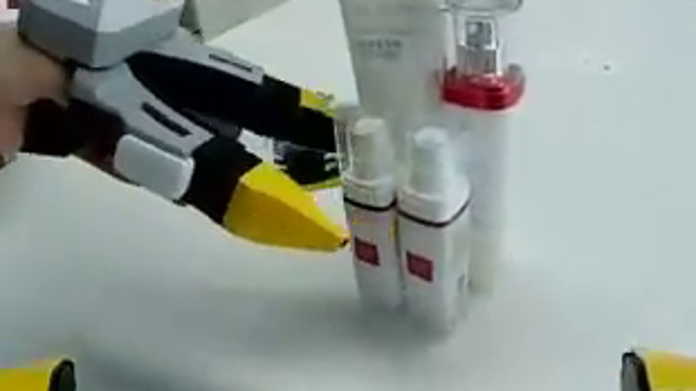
* **the small white bottle seen at x=434, y=198_width:** 3 cm.
